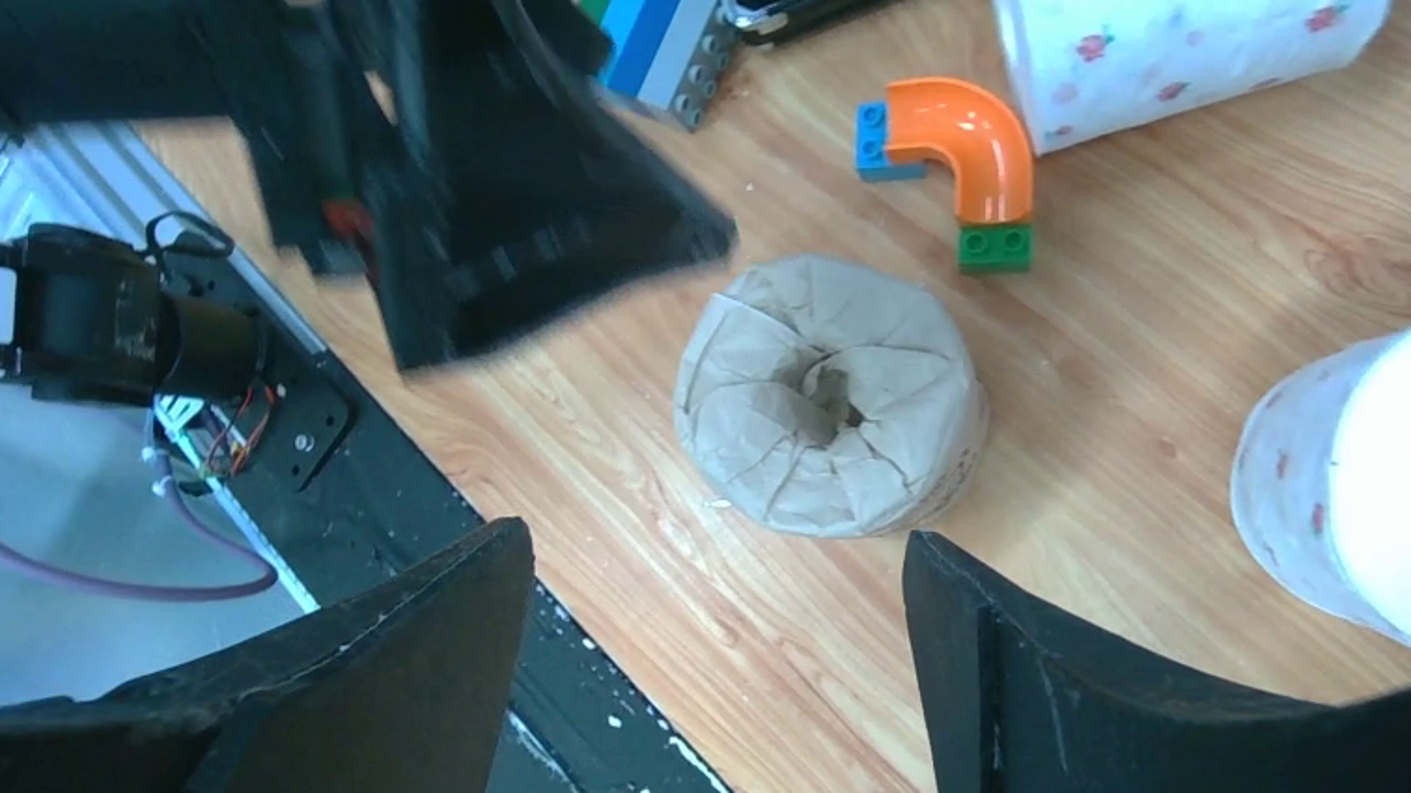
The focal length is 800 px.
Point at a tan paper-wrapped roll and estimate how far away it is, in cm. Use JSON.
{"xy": [833, 411], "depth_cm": 30.3}
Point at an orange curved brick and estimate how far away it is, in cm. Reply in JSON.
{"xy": [954, 125], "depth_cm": 34.8}
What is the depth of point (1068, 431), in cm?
36.1
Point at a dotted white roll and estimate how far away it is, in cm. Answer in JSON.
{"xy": [1389, 471], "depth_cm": 22.5}
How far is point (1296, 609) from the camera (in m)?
0.329
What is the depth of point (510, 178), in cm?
15.2
